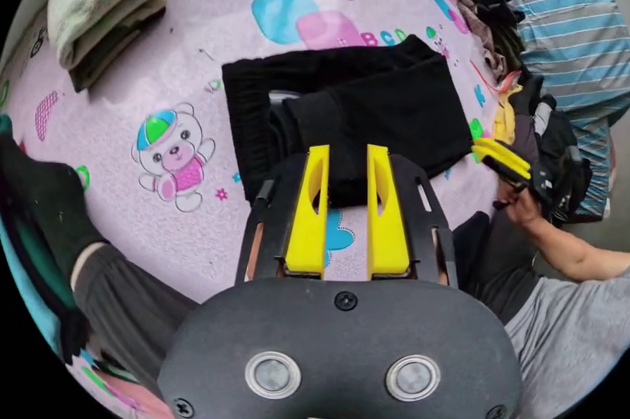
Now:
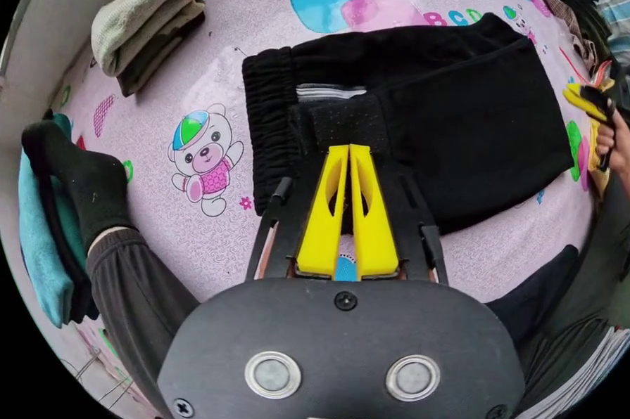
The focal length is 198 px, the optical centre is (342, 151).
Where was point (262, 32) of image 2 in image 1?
[225, 36]
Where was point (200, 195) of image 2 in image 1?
[173, 192]
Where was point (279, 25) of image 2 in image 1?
[242, 31]
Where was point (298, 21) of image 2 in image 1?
[258, 29]
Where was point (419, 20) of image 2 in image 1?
[358, 40]
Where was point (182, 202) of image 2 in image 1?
[154, 202]
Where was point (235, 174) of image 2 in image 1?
[208, 169]
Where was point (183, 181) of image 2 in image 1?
[152, 180]
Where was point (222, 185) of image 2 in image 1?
[196, 180]
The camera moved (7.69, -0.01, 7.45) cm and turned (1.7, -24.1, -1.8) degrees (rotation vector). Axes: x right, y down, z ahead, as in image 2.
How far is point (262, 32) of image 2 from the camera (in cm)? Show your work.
Same point in image 1: (225, 36)
Lens distortion: too large to triangulate
Depth ≈ 32.3 cm
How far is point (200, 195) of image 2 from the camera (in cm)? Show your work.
Same point in image 1: (173, 192)
Lens distortion: too large to triangulate
Depth ≈ 26.9 cm
